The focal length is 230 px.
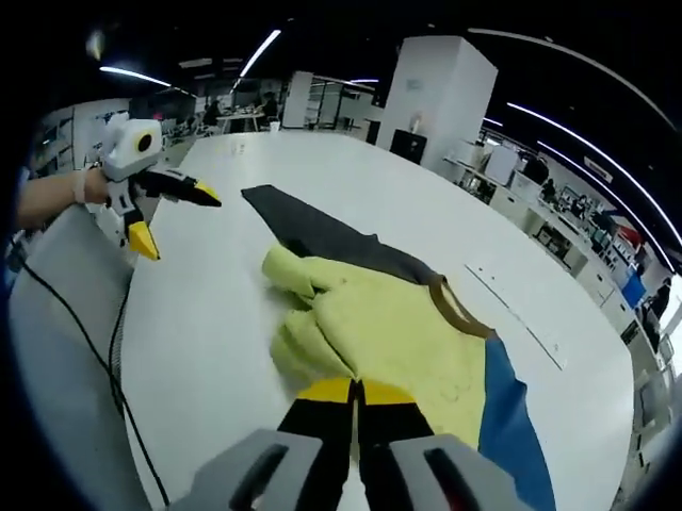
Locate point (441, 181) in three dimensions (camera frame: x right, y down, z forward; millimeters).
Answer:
(414, -434, 928)

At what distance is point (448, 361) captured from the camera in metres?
0.22

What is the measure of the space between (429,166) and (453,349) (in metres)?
2.70

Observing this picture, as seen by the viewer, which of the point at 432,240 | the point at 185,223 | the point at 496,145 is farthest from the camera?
the point at 496,145

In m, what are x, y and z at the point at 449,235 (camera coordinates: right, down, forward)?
(0.224, -0.090, 0.484)

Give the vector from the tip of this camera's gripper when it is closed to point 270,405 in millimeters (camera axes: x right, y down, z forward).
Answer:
(-83, 59, 35)

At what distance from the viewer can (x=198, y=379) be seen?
0.516ft

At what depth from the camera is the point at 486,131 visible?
4353 millimetres

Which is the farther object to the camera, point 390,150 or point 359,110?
point 359,110

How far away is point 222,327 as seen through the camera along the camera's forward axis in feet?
0.68

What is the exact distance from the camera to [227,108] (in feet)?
12.06

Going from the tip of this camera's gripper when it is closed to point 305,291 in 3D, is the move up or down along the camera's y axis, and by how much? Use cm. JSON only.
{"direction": "up", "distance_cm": 3.7}

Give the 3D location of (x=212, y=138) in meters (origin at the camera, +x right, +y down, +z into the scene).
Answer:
(-0.847, -0.819, 0.975)

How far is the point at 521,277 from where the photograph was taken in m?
0.43

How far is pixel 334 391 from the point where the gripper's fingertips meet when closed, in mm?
38

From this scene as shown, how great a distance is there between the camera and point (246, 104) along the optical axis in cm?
413.7

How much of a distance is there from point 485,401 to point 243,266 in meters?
0.34

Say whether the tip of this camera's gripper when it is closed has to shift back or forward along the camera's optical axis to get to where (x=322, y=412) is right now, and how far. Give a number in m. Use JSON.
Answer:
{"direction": "back", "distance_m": 0.050}

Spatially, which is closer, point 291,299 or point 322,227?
point 291,299

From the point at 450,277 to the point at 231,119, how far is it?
18.243 feet

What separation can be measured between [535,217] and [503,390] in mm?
2676

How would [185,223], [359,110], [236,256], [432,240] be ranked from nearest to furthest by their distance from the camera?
[236,256] → [185,223] → [432,240] → [359,110]

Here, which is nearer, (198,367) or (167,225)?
(198,367)

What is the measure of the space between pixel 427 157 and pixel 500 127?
4206 mm

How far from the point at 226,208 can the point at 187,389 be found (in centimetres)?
35.2

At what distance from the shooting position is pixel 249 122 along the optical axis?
12.690 ft

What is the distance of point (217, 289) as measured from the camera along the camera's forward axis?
9.49 inches
